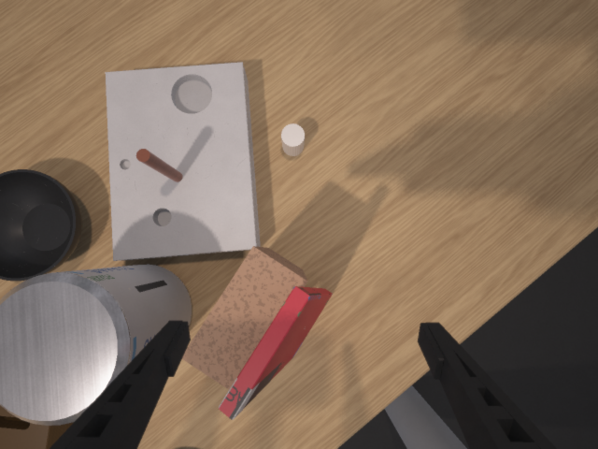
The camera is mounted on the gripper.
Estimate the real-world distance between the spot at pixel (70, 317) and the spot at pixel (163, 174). 10.2 centimetres.
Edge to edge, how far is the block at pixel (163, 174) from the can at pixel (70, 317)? 0.4 centimetres.
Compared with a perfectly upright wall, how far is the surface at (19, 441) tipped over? 90 deg.
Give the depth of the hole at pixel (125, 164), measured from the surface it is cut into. 0.4 centimetres.
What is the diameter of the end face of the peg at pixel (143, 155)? 0.8 centimetres.
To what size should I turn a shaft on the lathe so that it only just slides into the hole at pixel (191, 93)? 3.1 centimetres.
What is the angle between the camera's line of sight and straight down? 4 deg.
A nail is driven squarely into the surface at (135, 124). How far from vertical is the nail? 0 deg.
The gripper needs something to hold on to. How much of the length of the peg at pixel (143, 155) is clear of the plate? 5.8 centimetres.
